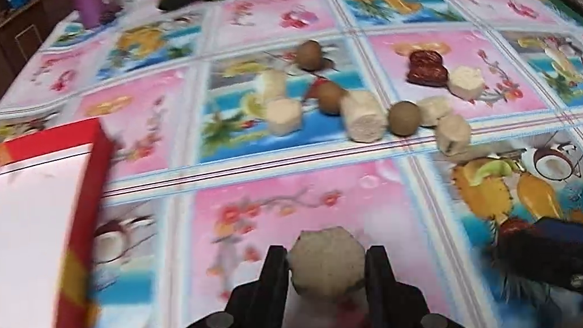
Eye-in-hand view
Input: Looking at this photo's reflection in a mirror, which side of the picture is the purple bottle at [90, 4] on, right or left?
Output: Right.
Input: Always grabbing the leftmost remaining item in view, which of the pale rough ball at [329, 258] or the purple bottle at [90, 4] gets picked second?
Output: The pale rough ball.
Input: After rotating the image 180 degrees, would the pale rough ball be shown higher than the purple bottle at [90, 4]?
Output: Yes.
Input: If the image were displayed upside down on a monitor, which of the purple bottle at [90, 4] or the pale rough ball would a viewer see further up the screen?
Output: The pale rough ball.
